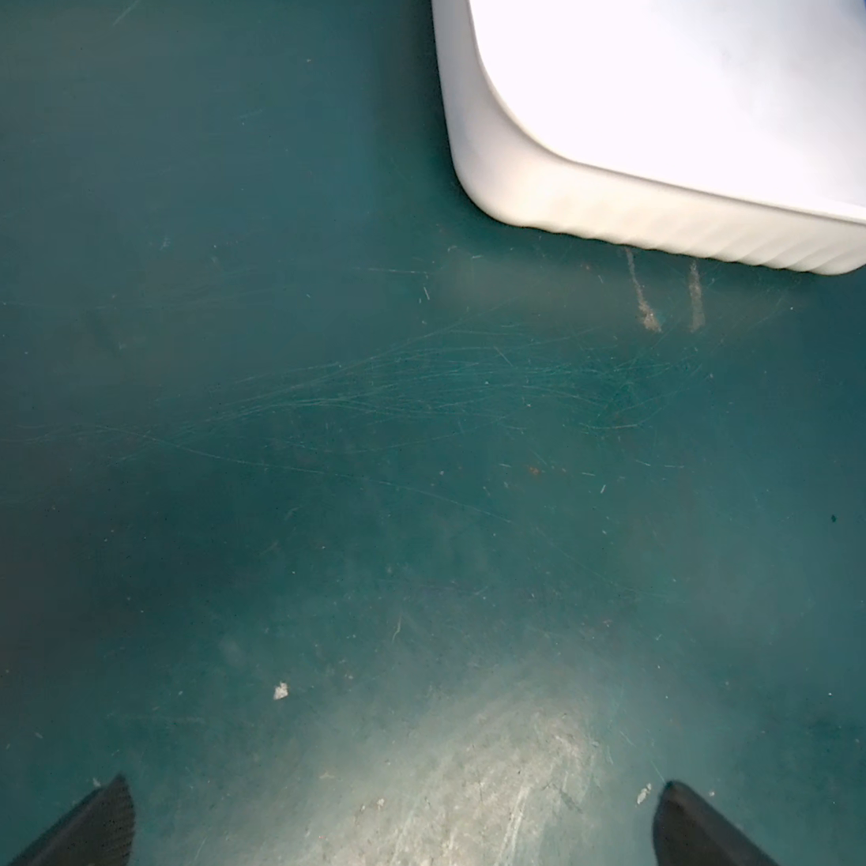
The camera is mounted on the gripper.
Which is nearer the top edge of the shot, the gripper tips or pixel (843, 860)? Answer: The gripper tips.
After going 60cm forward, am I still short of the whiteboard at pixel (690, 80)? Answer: No.
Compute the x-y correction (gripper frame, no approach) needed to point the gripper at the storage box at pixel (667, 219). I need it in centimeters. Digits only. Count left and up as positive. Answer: (-16.1, 7.9)
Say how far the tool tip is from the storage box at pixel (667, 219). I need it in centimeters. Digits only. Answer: 32.9
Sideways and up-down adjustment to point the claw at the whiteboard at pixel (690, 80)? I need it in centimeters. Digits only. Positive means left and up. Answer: (-18.9, 15.1)
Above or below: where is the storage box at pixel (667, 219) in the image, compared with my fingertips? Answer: Above.
